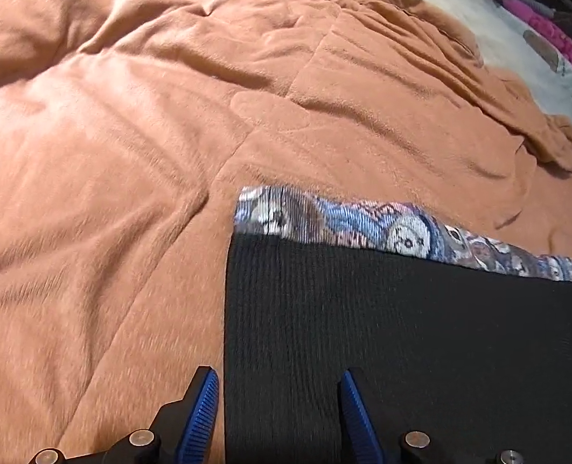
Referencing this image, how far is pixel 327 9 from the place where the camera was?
358mm

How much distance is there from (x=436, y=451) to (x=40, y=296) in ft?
0.473

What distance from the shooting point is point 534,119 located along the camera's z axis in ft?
1.050

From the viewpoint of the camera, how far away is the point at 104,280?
0.116 metres

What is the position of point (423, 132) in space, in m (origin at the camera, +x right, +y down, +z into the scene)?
(0.109, -0.083, 0.242)

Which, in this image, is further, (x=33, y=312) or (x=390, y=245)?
(x=390, y=245)

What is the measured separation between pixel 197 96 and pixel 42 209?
12.5cm

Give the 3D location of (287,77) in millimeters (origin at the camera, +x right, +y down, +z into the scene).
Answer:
(2, -122, 241)

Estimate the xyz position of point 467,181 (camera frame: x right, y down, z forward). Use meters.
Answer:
(0.138, -0.043, 0.227)

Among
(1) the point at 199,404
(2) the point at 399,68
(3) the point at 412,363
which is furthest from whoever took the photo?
(2) the point at 399,68

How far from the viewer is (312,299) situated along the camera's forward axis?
0.131 metres

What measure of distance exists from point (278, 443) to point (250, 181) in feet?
0.408

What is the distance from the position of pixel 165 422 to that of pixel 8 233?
0.378 feet

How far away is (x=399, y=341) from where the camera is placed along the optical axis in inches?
4.99

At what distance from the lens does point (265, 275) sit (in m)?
0.135

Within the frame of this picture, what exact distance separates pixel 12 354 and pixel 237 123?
0.173 metres

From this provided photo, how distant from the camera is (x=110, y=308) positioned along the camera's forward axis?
0.111 metres

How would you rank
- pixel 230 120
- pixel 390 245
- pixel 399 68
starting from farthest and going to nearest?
pixel 399 68, pixel 230 120, pixel 390 245

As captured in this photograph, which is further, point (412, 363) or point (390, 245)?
point (390, 245)

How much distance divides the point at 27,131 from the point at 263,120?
0.500 feet

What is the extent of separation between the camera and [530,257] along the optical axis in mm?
193

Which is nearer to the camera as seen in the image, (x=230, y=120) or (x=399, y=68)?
(x=230, y=120)

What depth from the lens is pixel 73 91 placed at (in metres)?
0.184
